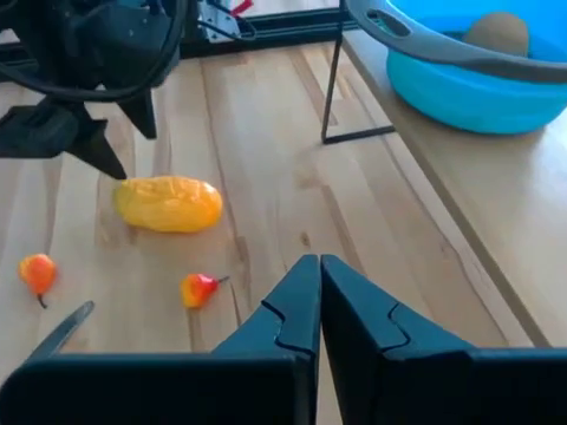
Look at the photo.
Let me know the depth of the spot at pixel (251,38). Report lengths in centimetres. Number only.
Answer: 60.5
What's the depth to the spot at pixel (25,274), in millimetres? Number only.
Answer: 354
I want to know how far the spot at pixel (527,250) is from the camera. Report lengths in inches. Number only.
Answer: 9.0
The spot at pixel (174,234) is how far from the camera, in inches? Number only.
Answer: 16.1
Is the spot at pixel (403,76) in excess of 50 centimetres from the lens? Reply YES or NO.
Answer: NO
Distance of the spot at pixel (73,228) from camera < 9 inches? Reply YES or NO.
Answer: NO
